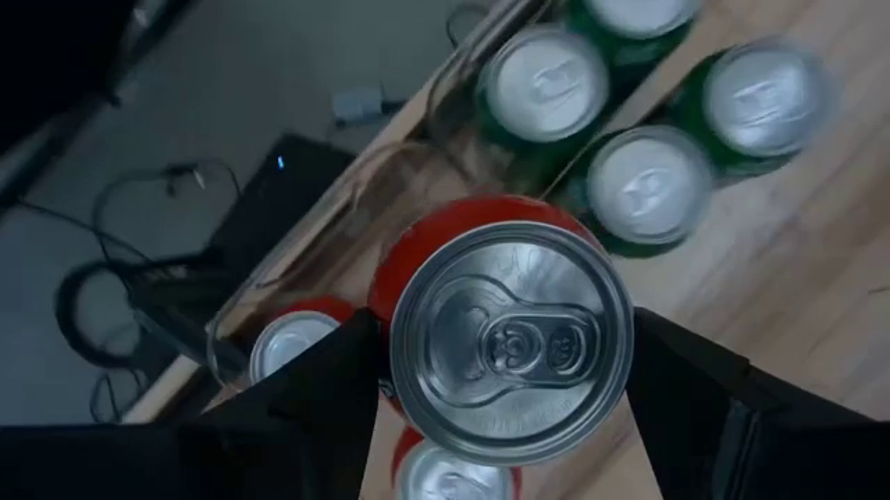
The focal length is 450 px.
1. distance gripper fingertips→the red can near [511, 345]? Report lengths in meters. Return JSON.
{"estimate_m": 0.012}
